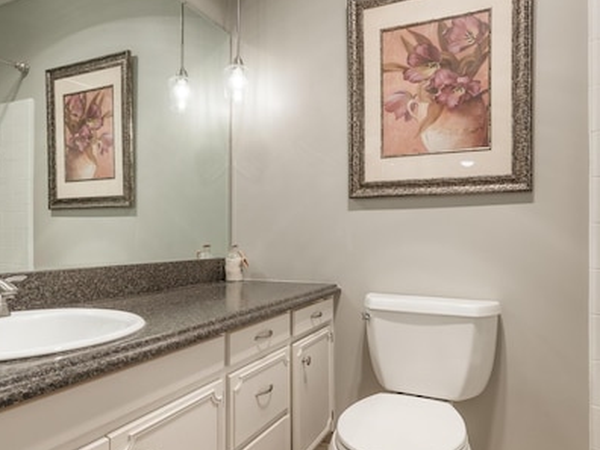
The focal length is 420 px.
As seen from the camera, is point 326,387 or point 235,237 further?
point 235,237

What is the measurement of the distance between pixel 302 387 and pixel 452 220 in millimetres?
882

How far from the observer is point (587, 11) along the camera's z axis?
1483 mm

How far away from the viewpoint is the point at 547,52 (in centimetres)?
154

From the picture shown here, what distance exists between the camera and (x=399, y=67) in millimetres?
1760

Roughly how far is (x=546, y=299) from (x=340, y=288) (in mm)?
822

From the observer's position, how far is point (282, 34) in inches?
80.5

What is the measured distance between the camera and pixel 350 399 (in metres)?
1.86

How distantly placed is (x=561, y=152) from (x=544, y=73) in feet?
1.00

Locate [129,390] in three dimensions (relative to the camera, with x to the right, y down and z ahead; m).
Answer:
(-0.36, 0.35, 0.90)

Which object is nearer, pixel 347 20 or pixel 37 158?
pixel 37 158

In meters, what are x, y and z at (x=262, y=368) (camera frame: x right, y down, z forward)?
(-0.12, 0.46, 1.35)

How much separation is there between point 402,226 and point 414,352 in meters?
0.52

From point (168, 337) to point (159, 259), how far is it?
86 centimetres

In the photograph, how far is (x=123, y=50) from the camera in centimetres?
166

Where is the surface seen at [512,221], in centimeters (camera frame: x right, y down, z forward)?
(82, -1, 157)

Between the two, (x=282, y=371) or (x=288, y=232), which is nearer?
(x=282, y=371)

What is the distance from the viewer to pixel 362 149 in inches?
72.0

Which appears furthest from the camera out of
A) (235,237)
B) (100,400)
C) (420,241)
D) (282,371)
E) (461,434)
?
(235,237)

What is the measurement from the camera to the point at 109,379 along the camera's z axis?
0.87 m

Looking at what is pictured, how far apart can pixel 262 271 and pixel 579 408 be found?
142 centimetres

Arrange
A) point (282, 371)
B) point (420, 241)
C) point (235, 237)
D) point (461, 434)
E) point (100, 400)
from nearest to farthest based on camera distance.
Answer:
point (100, 400) → point (461, 434) → point (282, 371) → point (420, 241) → point (235, 237)

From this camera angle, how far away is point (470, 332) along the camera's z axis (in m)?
1.47
